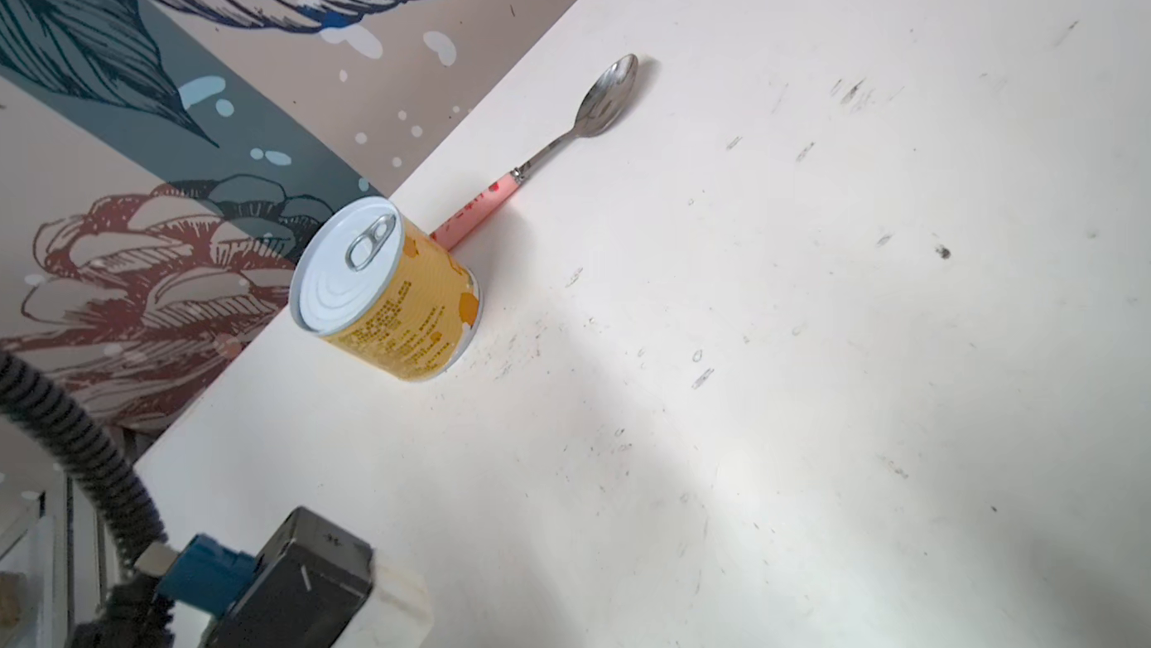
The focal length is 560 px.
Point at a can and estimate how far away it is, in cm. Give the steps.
Pixel: (383, 296)
Endpoints: (308, 245), (473, 331)
Size in pixels = √((473 − 308)² + (331 − 245)²) = 186 px
Real size ≈ 9.6 cm
Depth = focal length × real size ÷ size in pixels = 560 × 9.6 ÷ 186 = 28.9 cm
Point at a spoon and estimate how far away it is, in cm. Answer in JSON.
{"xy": [604, 102], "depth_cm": 33.5}
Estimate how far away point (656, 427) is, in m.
0.250
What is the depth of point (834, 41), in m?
0.293
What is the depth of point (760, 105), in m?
0.297
